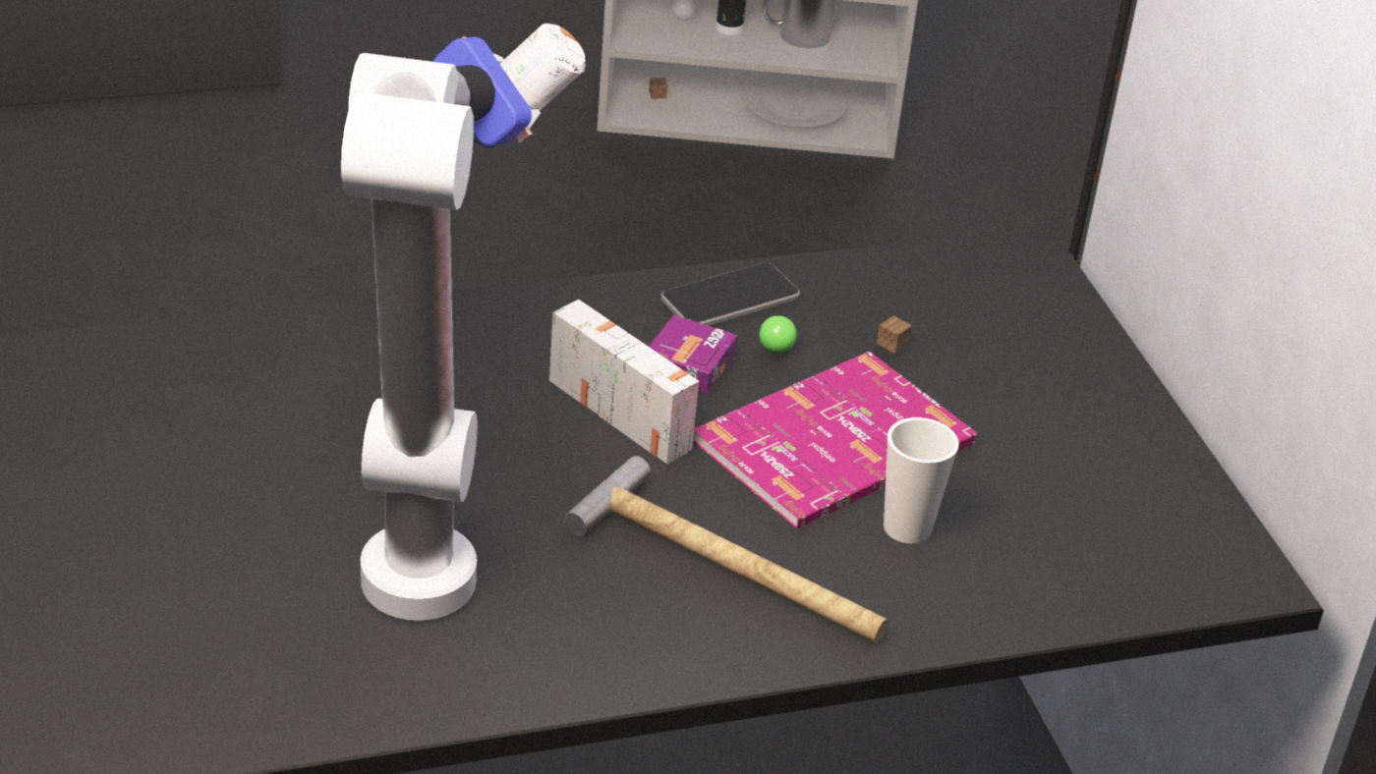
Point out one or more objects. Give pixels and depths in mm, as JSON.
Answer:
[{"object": "box", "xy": [696, 349], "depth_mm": 2528}, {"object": "book", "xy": [822, 437], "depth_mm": 2448}]

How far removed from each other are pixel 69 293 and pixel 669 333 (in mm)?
1513

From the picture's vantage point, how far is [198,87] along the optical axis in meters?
4.220

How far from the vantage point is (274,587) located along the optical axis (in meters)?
2.229

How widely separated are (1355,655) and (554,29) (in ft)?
3.349

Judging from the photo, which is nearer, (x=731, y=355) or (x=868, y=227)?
(x=731, y=355)

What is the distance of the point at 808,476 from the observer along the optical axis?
2396mm

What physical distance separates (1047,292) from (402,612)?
2.949ft

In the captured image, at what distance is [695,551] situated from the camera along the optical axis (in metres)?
2.300

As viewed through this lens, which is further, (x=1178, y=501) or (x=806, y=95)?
(x=806, y=95)

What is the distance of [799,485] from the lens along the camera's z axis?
2.384 m

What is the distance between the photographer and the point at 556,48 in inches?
95.77

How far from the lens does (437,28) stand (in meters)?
4.468

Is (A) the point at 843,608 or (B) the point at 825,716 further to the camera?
(B) the point at 825,716

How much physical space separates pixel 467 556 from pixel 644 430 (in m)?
0.273

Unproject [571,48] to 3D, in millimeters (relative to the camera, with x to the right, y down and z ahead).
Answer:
(-119, -347, 2458)

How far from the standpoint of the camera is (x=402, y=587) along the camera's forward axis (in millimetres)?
2191

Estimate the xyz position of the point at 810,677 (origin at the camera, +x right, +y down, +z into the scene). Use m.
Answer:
(0.112, 0.265, 2.190)
